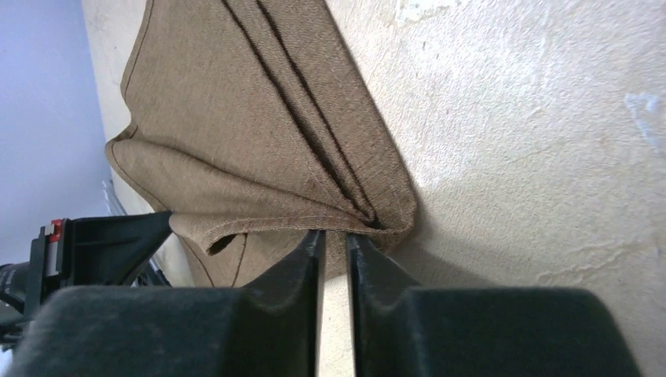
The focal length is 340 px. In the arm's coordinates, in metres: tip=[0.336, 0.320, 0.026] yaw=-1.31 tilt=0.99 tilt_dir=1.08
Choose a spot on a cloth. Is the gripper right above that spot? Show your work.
Cloth: pixel (253, 148)
Spot straight below the gripper: (352, 223)
Offset right in the image ≈ -0.076 m
Offset up in the image ≈ 0.026 m
Image right, in the arm's axes = (cos(yaw), sin(yaw)) = (cos(-1.31), sin(-1.31)) = (0.258, -0.966)
Image up, in the arm's axes = (-sin(yaw), cos(yaw)) = (0.966, 0.258)
Move = offset right × image right + offset up × image up = -0.076 × (0.258, -0.966) + 0.026 × (0.966, 0.258) = (0.006, 0.080) m
New position = tip + move = (0.336, 0.320) + (0.006, 0.080) = (0.342, 0.400) m
Distance to move = √(0.006² + 0.080²) = 0.080 m
Lined up (within 0.02 m)? 0.080 ≥ 0.02, so no
